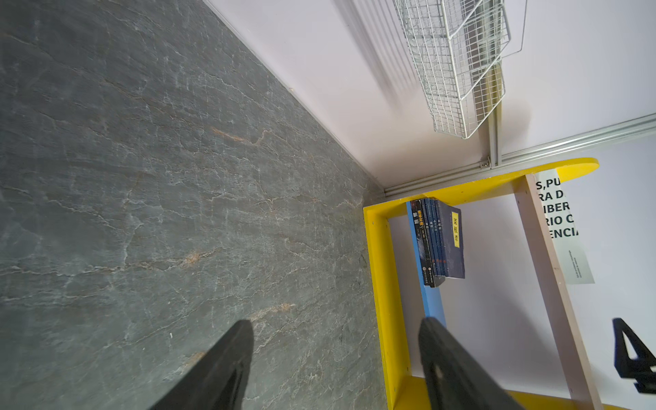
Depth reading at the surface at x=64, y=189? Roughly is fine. 194 mm.
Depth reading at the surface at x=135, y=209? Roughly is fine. 233 mm.
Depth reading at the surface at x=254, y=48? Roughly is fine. 439 mm.
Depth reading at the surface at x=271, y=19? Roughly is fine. 416 mm.
